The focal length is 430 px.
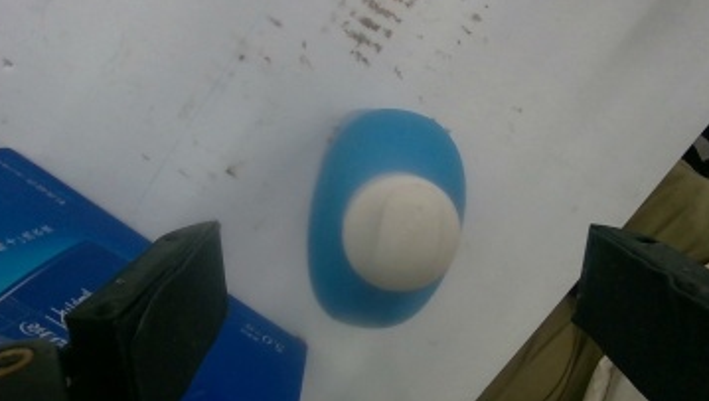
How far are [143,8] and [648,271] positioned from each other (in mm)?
308

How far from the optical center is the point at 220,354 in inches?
9.59

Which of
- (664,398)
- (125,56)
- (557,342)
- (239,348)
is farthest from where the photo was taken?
(557,342)

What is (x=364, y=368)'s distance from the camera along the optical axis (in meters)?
0.328

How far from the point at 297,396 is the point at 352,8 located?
0.817ft

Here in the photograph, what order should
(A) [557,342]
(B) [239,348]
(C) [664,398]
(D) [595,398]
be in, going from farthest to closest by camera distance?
(A) [557,342] → (D) [595,398] → (B) [239,348] → (C) [664,398]

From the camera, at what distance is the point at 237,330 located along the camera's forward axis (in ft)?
0.906

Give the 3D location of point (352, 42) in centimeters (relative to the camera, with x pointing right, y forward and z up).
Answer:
(-0.1, 28.8, 10.5)

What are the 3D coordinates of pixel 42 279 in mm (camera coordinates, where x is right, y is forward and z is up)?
(-149, 203, -38)

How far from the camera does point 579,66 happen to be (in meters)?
0.298

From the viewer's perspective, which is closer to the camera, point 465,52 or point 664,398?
point 664,398

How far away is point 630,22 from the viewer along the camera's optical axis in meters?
0.295

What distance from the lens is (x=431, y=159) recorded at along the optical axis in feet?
0.430

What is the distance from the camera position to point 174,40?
28.2 cm

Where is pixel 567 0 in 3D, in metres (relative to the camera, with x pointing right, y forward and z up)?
(0.144, 0.291, 0.135)

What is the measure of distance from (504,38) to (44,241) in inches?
12.00

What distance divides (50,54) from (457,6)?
267 millimetres

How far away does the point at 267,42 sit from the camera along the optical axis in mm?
285

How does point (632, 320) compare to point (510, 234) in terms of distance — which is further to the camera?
point (510, 234)

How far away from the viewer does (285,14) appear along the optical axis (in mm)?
283

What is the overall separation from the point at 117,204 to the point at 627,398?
1.594 feet

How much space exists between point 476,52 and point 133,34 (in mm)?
227

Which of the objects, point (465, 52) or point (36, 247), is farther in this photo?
point (465, 52)
